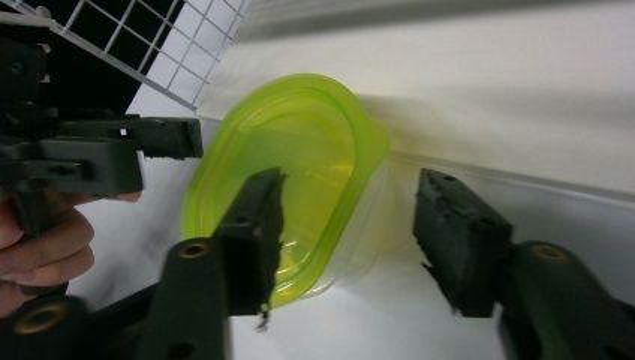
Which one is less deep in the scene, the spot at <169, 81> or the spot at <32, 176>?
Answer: That's the spot at <32, 176>.
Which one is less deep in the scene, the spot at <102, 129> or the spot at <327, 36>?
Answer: That's the spot at <102, 129>.
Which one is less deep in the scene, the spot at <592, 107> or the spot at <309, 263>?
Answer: That's the spot at <309, 263>.
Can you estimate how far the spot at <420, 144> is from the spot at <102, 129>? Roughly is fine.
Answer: Somewhere around 18 centimeters.
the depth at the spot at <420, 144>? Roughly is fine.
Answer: It's roughly 15 centimeters from the lens.
